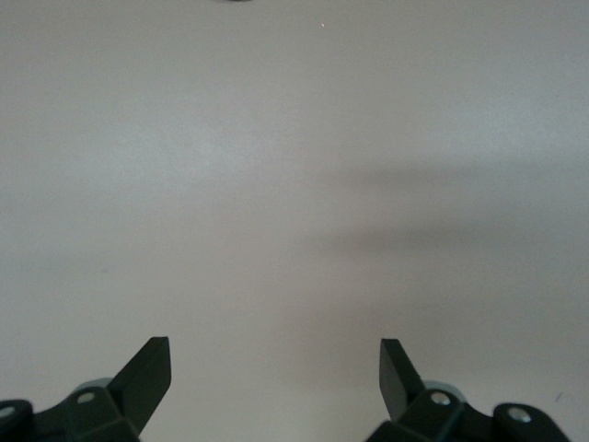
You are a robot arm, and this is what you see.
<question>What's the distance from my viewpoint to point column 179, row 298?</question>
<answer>22.4 inches</answer>
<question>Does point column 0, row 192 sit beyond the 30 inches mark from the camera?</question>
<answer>No</answer>
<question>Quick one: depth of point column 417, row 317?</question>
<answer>22.0 inches</answer>
